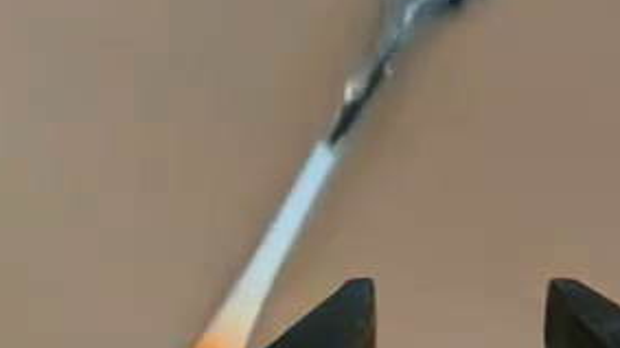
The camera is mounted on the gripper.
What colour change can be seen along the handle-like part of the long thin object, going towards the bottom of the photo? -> White fading to orange
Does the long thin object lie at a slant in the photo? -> Yes, it runs diagonally across the view.
the depth at the spot at pixel x=454, y=134? Answer in centimeters. -> about 14.8 cm
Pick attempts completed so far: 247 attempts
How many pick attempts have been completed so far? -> 247 attempts
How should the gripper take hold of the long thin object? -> Turn the jaws so they close across its narrow width, and grip it gently.
camera to the spot at pixel x=320, y=7 distance pls
Answer in centimeters. -> about 14.8 cm
Tell me the distance between the spot at pixel x=454, y=134 and the point @ x=349, y=93. Answer in centimeters. -> about 2.4 cm
Estimate the distance between the camera and the spot at pixel x=47, y=325. Answer in centimeters. -> about 19.2 cm
